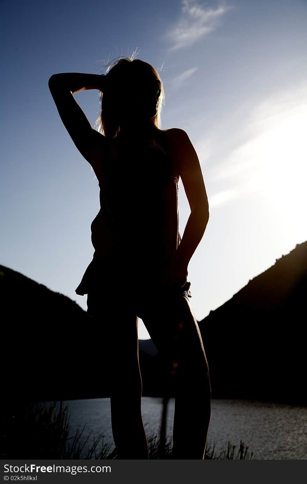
Could you tell me whether the silhouetted woman would fit into a gap 10 centimeters wide? Return JSON.
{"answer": false}
Compute the norm of the vector from the sleeveless top at column 135, row 216 to the silhouetted woman at column 141, row 249. Give it in cm. Round it. Return JSON.
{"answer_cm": 12}
